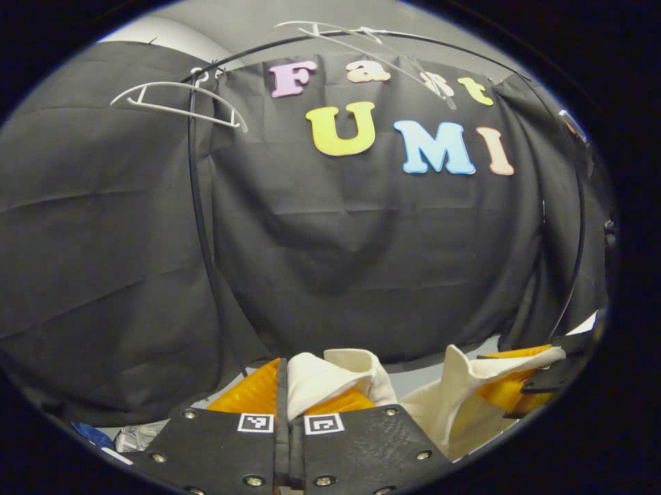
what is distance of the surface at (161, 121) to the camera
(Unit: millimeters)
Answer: Estimated at 558 mm.
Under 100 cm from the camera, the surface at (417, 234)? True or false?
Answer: true
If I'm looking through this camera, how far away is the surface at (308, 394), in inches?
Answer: Somewhere near 3.3 in.
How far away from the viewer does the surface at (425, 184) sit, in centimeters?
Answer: Around 79.0 cm.
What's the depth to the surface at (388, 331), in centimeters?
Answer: Estimated at 91.0 cm.
